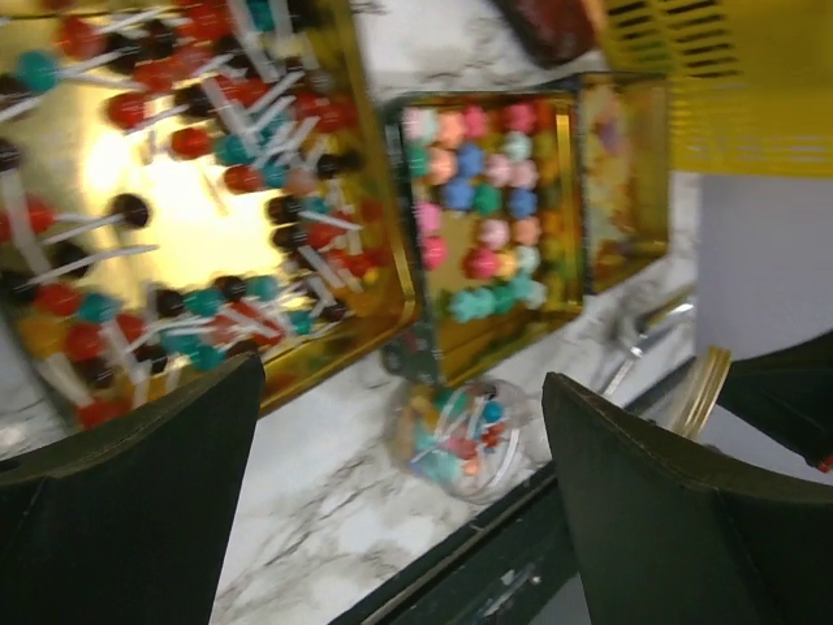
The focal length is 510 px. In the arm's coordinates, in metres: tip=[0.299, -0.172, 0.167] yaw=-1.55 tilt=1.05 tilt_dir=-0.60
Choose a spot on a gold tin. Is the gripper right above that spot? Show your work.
Gold tin: at (80, 163)
Spot straight below the gripper: (210, 342)
Offset right in the picture: about -0.048 m
Offset up in the picture: about 0.078 m
Picture right, in the arm's axes = (cos(yaw), sin(yaw)) = (cos(-1.55), sin(-1.55)) = (0.021, -1.000)
Picture up, in the arm's axes = (-sin(yaw), cos(yaw)) = (1.000, 0.021)
Move = offset right * picture right + offset up * picture up = -0.048 * (0.021, -1.000) + 0.078 * (1.000, 0.021) = (0.077, 0.050) m
New position = tip + move = (0.299, -0.172) + (0.077, 0.050) = (0.376, -0.122) m
Length of the move = sqrt(0.077^2 + 0.050^2) = 0.092 m
Lined up (within 0.02 m)? 0.092 >= 0.02, so no
